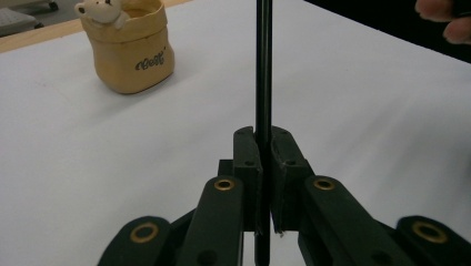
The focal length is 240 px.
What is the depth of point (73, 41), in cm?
33.0
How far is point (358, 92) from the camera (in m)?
0.28
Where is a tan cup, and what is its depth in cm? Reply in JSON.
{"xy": [132, 51], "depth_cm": 22.9}
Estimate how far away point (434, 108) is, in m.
0.27
